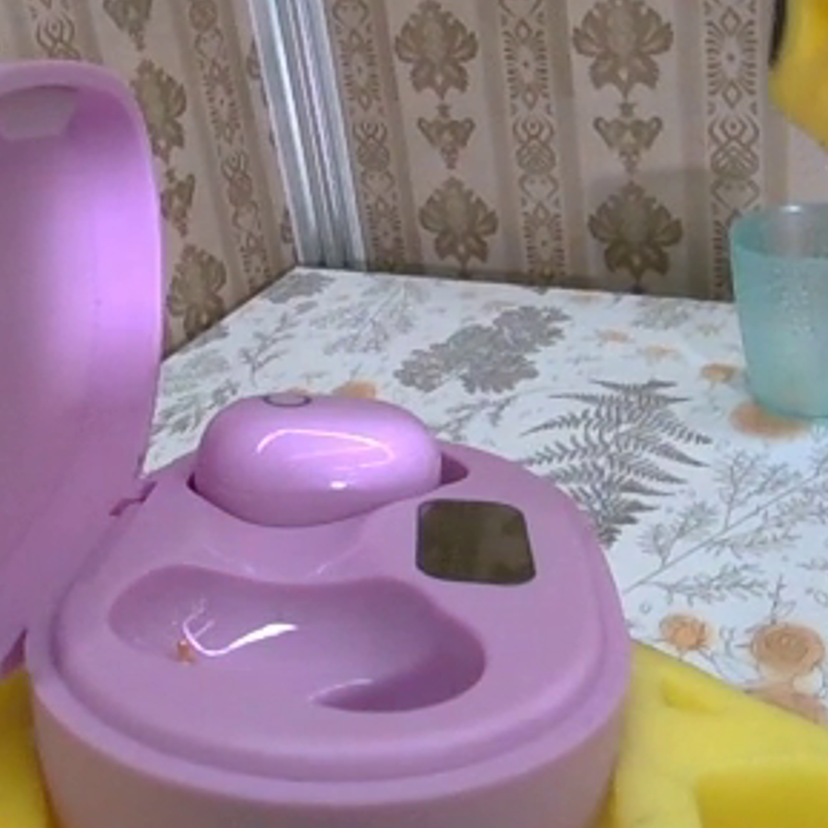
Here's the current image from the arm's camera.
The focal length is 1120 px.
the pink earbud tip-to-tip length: 0.8 inches
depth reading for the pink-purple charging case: 2.9 inches
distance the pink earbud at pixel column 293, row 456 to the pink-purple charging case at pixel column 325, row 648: 0.8 inches
